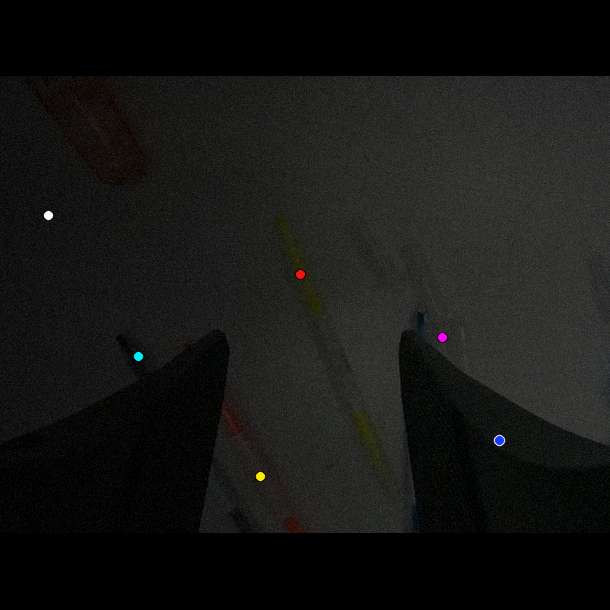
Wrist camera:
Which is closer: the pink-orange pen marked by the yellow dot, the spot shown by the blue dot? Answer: The spot shown by the blue dot, it seems.
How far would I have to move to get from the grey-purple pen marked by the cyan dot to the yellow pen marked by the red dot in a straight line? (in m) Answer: ~0.077 meters
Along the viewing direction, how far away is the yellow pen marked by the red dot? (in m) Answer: Depth: 0.224 meters.
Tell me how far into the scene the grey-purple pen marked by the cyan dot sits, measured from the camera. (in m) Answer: The depth is 0.229 meters.
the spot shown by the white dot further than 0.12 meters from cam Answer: Yes.
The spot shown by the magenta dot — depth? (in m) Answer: The spot shown by the magenta dot sits about 0.239 meters away.
